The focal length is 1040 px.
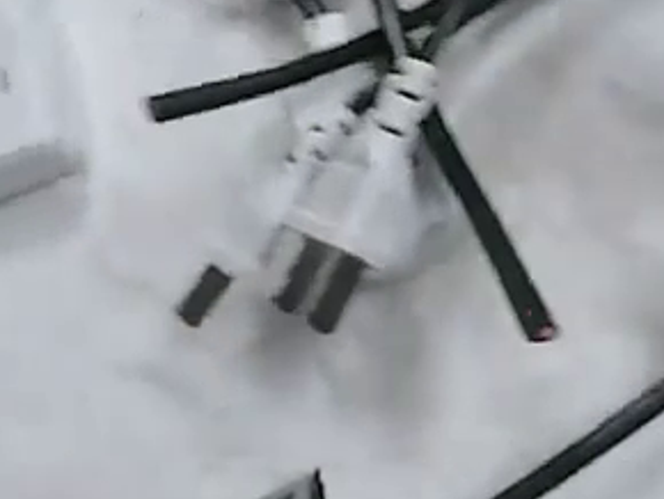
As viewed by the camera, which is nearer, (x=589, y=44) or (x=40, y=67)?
(x=589, y=44)

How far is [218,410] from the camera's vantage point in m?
0.221

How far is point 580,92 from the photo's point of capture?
20.3cm

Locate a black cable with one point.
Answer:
[534, 488]

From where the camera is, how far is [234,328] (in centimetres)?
22.1

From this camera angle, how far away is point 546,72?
20.5 centimetres

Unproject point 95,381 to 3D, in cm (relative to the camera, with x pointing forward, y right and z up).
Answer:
(23.0, -5.2, -2.9)

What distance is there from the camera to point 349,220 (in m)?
0.197

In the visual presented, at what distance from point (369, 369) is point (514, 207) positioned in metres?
0.044

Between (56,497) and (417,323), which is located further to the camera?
(56,497)

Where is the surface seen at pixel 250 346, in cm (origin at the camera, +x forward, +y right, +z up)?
(21.9, -1.7, -2.1)

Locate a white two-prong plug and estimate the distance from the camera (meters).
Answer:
(342, 214), 0.198 meters

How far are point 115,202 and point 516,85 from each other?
0.296ft

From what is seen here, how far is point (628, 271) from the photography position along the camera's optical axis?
0.199m

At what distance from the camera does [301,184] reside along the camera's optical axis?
20.1 centimetres

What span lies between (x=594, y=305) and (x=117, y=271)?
0.336 feet

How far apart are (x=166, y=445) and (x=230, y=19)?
3.64 inches

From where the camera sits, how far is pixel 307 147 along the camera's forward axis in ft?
0.661
